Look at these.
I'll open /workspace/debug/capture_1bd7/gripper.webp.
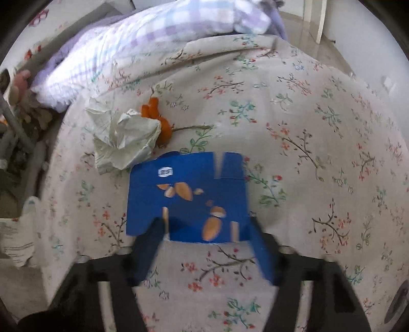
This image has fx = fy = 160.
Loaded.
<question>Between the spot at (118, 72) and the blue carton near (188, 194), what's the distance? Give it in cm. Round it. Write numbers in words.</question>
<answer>Twenty-five centimetres.</answer>
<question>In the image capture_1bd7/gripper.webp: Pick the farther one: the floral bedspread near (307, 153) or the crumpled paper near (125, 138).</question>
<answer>The floral bedspread.</answer>
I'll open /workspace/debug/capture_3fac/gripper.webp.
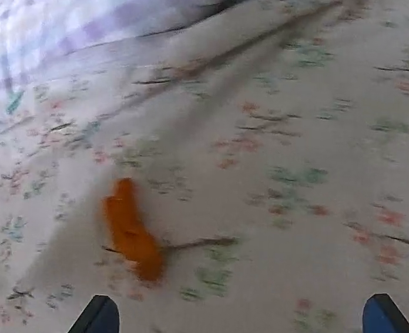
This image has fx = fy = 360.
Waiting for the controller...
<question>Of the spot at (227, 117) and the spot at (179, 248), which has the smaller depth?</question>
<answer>The spot at (179, 248).</answer>
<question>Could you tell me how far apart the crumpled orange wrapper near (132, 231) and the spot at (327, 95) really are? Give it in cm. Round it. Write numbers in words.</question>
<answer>Fourteen centimetres.</answer>
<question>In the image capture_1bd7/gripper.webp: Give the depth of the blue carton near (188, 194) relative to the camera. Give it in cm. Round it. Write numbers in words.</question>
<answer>Twelve centimetres.</answer>
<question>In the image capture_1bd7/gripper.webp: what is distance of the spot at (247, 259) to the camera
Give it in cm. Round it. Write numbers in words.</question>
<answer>Eleven centimetres.</answer>
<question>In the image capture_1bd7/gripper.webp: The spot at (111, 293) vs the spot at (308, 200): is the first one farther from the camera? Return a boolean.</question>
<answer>False</answer>
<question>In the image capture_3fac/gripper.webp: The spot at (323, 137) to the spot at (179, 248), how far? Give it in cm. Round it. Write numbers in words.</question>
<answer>Ten centimetres.</answer>
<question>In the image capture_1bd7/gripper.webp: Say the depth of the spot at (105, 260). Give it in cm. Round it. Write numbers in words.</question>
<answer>Six centimetres.</answer>
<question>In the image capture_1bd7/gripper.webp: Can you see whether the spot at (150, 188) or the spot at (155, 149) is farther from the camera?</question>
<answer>The spot at (155, 149).</answer>
